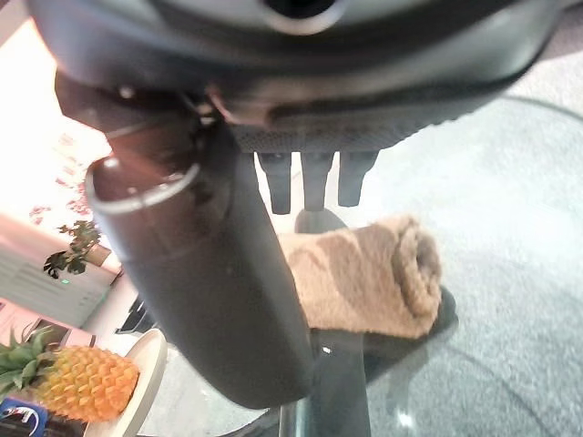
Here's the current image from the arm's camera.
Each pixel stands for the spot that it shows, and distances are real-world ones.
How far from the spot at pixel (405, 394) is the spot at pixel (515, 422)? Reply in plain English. Measured point to point, the spot at pixel (515, 422) and the spot at pixel (405, 394) are 15.0 cm apart.
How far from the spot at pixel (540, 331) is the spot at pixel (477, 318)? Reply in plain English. Measured point to point, the spot at pixel (477, 318) and the spot at pixel (540, 331) are 8.1 cm apart.
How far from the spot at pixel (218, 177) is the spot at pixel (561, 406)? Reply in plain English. Measured point to point, the spot at pixel (561, 406) and the spot at pixel (218, 177) are 52.1 cm apart.
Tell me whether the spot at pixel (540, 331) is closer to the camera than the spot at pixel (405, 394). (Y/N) Y
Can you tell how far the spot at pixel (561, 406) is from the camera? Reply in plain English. In camera coordinates, the spot at pixel (561, 406) has a depth of 34.1 cm.
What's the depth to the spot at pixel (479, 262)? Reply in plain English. The spot at pixel (479, 262) has a depth from the camera of 52.1 cm.
